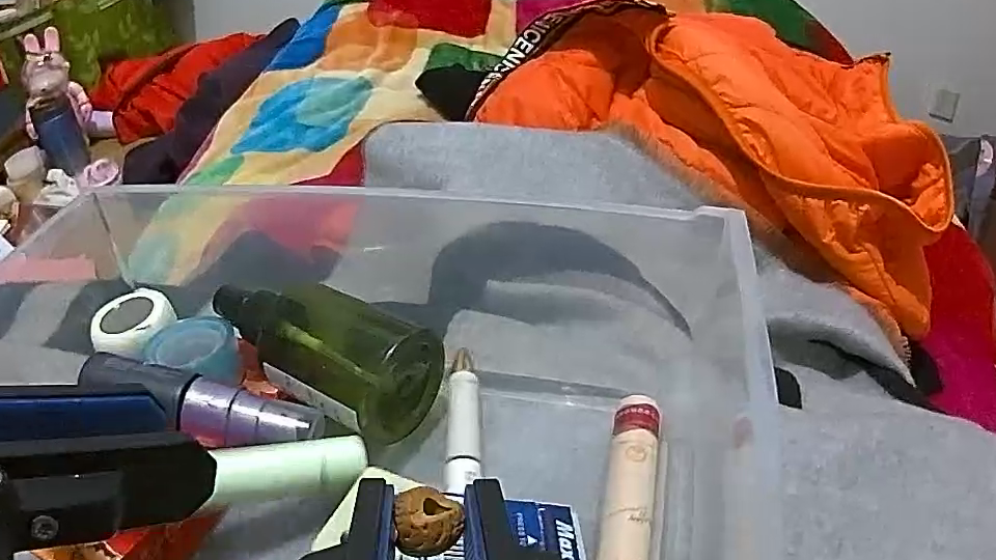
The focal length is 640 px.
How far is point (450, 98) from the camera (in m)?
0.602
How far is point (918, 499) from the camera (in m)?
0.167
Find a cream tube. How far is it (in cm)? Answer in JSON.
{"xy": [636, 434], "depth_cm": 19.1}
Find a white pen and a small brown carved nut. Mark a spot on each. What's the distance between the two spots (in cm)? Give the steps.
White pen: pixel (463, 452), depth ~ 19.7 cm
Small brown carved nut: pixel (429, 523), depth ~ 11.5 cm
Offset across the image ~ 1.2 cm
Depth offset = 19.7 - 11.5 = 8.2 cm
Distance = sqrt(offset across the image**2 + depth offset**2) = sqrt(1.2**2 + 8.2**2) = 8.3 cm
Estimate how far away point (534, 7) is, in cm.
68.8
